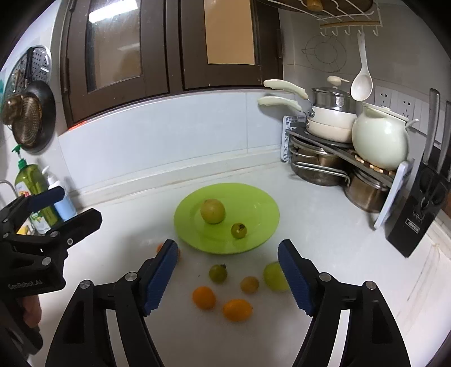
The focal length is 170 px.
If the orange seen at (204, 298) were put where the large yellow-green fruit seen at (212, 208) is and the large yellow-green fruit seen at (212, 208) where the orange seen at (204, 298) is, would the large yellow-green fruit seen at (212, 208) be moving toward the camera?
Yes
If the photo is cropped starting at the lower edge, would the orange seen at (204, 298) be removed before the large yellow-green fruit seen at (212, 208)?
Yes
